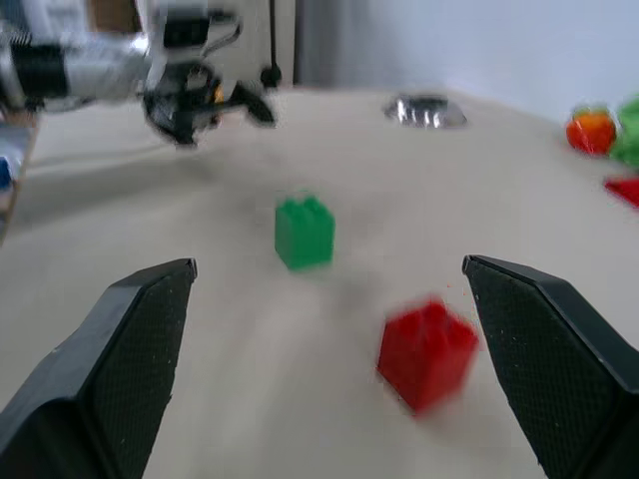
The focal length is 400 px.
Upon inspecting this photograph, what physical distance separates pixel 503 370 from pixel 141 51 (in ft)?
1.37

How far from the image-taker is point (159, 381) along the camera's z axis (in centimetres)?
7.7

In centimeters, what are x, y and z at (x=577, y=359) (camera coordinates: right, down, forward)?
(4.3, 2.0, 6.3)

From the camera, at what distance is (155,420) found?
7.5 centimetres

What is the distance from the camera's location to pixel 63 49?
35.4 cm

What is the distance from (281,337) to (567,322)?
178 millimetres

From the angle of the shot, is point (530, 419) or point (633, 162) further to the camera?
point (633, 162)

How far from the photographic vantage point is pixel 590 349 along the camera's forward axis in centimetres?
6.1

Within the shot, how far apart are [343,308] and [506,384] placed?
6.66 inches

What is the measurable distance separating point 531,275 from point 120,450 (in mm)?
82

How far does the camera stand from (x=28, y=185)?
0.38m

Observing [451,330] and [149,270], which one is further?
[451,330]

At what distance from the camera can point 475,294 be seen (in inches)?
3.93

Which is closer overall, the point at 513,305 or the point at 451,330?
the point at 513,305

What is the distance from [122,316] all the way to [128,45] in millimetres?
396

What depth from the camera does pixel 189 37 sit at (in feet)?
1.12

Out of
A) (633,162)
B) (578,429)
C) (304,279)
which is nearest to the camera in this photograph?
(578,429)

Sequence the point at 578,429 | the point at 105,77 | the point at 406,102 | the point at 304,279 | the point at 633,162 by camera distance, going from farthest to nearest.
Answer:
the point at 406,102 > the point at 633,162 > the point at 105,77 > the point at 304,279 > the point at 578,429

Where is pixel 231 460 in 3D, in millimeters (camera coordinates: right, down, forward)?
(-35, 94, 164)

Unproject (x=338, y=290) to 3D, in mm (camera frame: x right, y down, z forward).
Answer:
(16, 36, 267)

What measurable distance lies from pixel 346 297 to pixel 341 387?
72 mm

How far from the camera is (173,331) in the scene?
0.09 metres

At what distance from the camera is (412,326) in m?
0.19
